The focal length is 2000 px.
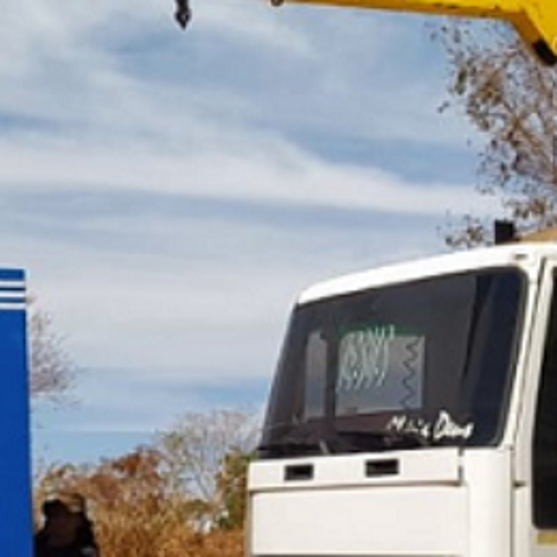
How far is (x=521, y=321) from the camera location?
9.50 m

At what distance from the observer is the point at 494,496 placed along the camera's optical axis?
9.28 meters

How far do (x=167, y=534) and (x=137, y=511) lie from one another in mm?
752

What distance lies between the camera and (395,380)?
9.99m

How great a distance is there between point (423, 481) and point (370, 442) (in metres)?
0.55

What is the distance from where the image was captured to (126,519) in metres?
25.6

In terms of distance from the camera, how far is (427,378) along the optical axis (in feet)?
32.3

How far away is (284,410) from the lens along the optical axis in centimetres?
1076

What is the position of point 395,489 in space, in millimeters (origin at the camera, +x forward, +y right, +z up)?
(9664, 570, -1027)

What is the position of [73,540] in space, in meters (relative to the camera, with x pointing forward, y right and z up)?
(11.58, -1.19, -1.52)

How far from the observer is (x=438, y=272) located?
10052 mm

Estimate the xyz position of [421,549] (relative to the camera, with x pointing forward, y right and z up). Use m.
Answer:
(9.52, 0.68, -1.30)

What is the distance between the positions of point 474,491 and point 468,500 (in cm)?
6

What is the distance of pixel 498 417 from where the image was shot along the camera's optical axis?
30.8ft

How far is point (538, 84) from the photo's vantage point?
22.6m

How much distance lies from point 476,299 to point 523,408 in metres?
0.64
